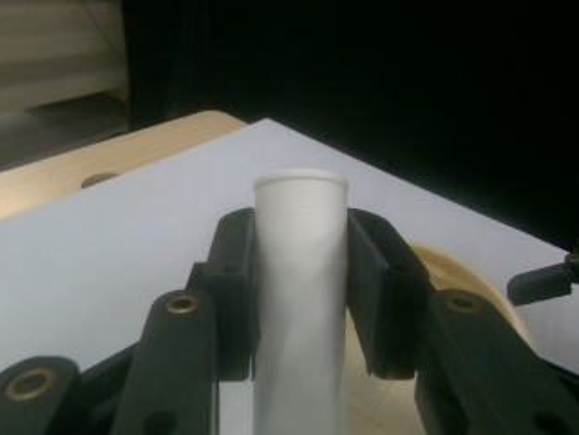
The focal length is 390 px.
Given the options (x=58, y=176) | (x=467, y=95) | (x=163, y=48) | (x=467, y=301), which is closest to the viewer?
(x=467, y=301)

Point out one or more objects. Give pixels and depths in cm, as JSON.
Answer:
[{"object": "white tube", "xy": [299, 272], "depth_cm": 9.2}]

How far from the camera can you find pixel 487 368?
0.188 ft

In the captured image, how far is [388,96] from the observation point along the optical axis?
881 mm

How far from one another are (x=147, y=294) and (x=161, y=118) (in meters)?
1.360

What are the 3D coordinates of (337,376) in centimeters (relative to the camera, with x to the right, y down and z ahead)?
(1.1, 3.8, 9.4)

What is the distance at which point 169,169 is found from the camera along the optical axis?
407 millimetres

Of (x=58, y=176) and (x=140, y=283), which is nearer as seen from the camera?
(x=140, y=283)

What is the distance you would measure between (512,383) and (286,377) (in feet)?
0.162

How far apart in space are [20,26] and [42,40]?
8.1 centimetres

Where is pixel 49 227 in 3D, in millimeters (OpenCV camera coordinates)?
(-195, 8, 305)

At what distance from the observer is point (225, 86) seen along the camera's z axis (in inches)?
52.62

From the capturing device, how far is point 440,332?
67mm

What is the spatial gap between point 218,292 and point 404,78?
870mm

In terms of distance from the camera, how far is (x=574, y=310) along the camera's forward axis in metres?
0.351

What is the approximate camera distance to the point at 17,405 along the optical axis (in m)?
0.049

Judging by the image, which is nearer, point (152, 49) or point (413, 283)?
point (413, 283)

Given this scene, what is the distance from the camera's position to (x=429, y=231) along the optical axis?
40.7cm
